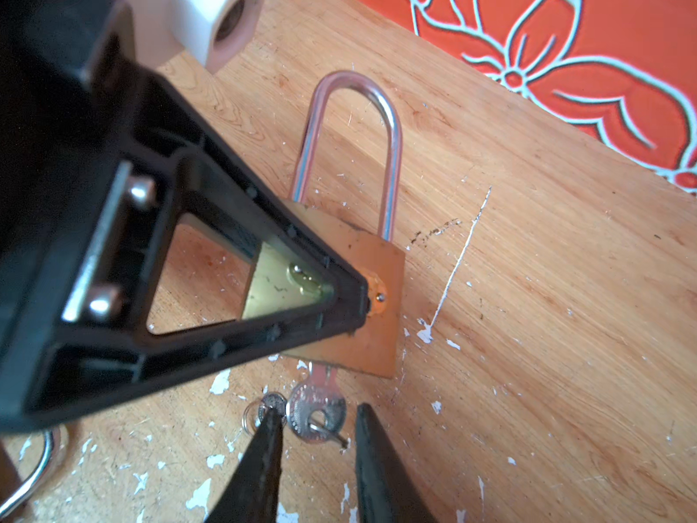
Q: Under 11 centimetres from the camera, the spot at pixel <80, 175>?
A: yes
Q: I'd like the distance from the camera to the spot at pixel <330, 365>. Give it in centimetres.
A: Depth: 9.2 centimetres.
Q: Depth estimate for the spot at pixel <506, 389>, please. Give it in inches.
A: Roughly 8.5 inches from the viewpoint.
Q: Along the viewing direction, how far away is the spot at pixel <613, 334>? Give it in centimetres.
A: Maybe 25.9 centimetres.
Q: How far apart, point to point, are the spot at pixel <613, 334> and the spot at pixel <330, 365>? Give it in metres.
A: Estimated: 0.272 metres.
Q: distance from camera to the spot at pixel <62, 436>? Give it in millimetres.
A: Around 144 millimetres.
